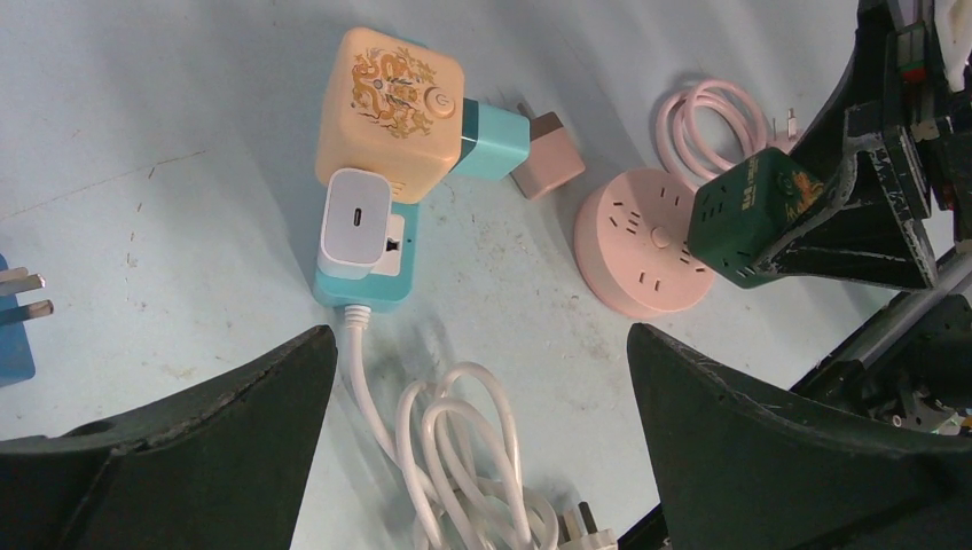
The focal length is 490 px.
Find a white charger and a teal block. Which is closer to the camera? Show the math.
White charger: pixel (359, 189), depth ≈ 21.4 cm
Teal block: pixel (494, 126), depth ≈ 25.1 cm
Depths: 21.4 < 25.1
Closer: white charger
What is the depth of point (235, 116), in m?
0.274
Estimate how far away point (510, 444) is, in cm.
24.8
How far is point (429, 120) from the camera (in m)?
0.215
